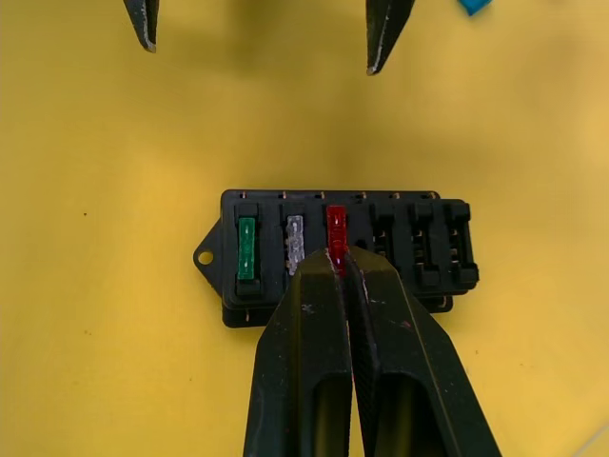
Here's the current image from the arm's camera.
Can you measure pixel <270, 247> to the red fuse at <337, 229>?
It's about 1.0 inches.
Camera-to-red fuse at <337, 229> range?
Roughly 4.1 inches from the viewpoint.
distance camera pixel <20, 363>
About 4.4 inches from the camera.
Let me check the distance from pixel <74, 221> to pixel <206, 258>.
Around 1.8 inches.
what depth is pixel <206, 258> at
Its depth is about 5.0 inches.
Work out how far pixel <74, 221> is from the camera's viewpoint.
That's 4.9 inches.
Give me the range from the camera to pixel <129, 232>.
Maybe 5.0 inches.
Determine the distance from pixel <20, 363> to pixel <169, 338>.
Close to 1.7 inches.
